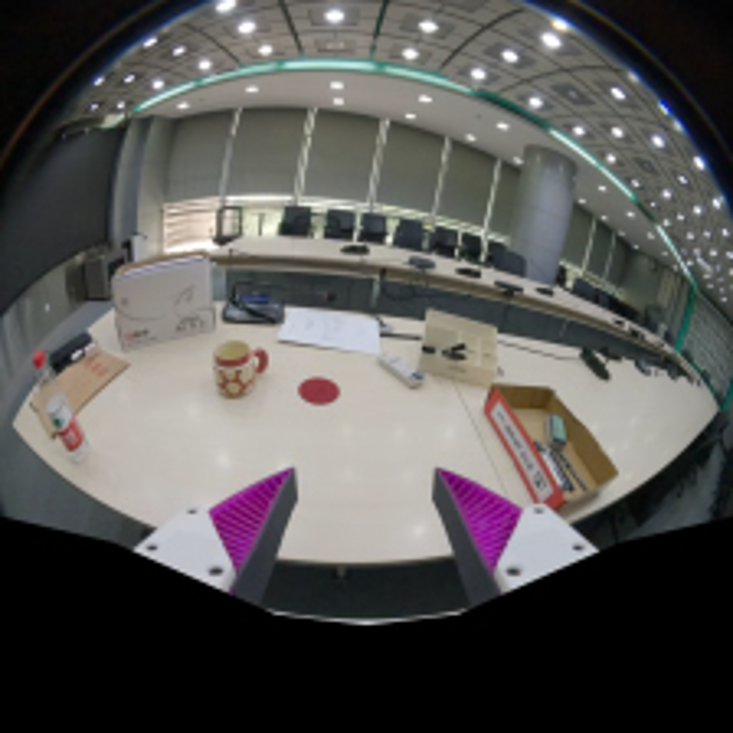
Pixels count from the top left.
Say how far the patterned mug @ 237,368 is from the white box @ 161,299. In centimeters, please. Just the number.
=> 36.8
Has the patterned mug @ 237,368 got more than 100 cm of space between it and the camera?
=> nope
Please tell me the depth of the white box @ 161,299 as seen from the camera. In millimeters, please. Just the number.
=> 613
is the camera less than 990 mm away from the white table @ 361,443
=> yep
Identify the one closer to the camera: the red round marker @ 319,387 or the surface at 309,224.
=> red round marker @ 319,387
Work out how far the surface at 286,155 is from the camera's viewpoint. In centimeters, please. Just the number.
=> 386.5
